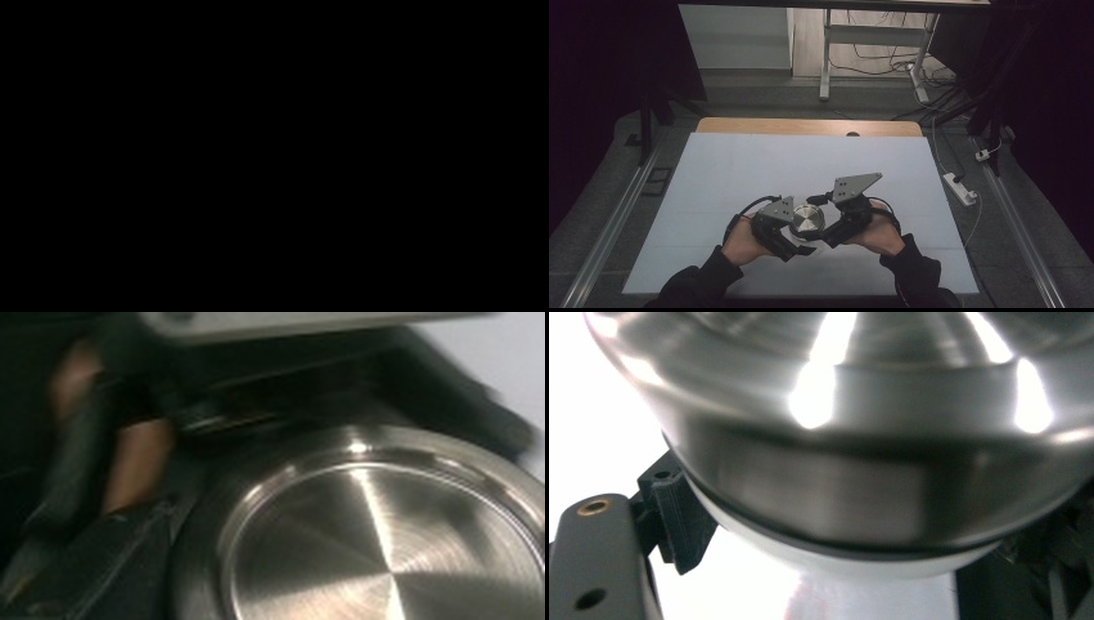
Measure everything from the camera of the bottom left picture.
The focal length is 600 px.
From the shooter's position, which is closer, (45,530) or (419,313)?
(419,313)

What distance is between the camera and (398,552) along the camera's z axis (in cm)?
8.6

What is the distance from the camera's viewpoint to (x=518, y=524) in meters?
0.088

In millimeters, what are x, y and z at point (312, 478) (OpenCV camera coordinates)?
(7, 2, 95)

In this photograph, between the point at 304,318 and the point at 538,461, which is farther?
the point at 538,461

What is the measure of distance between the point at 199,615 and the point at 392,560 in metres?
0.028

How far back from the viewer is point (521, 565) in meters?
0.083

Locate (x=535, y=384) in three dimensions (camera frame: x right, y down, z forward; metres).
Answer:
(0.187, -0.058, 0.410)

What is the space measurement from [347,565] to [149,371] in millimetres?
76

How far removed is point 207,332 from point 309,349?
0.033m

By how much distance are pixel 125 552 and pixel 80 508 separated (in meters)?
0.060

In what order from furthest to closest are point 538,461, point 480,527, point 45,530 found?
point 538,461 > point 45,530 > point 480,527

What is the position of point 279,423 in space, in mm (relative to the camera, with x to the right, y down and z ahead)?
(2, -9, 136)

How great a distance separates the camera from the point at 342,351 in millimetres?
117

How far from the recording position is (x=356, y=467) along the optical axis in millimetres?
96

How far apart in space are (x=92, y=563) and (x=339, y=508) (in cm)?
3.7

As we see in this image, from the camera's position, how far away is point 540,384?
0.409 meters

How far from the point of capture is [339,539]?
8.8 centimetres

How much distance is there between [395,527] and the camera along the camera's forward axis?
88 mm

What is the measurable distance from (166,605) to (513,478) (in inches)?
2.24

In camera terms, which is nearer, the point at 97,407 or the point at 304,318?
the point at 304,318

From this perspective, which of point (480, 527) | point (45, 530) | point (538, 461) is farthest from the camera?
point (538, 461)

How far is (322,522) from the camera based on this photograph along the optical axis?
9.0 cm
